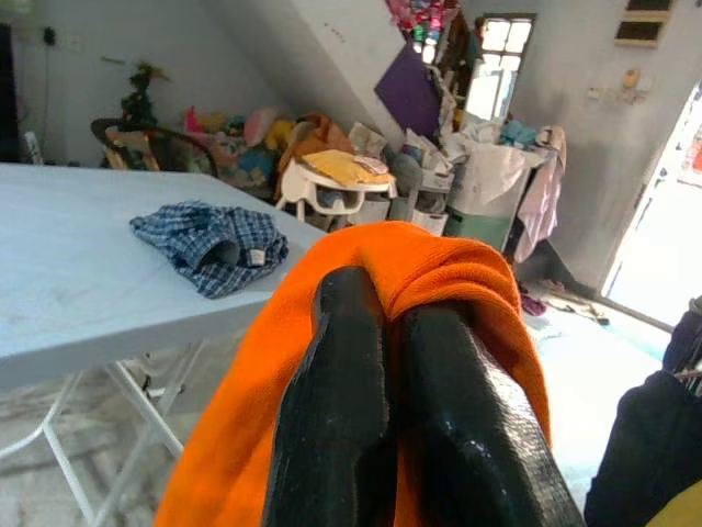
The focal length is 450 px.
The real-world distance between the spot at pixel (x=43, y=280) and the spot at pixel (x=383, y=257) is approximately 66.1 centimeters.
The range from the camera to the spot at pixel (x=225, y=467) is 10.4 centimeters.
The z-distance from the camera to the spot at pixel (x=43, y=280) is 59.5 centimeters.
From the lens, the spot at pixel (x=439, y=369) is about 6.2 centimeters away.
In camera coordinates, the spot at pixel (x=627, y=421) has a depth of 79.9 centimeters.
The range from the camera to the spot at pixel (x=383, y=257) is 8.6 centimeters.
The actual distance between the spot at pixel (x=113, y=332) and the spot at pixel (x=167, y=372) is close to 61.5 centimeters.
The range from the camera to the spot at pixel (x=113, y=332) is 52.7 centimeters.
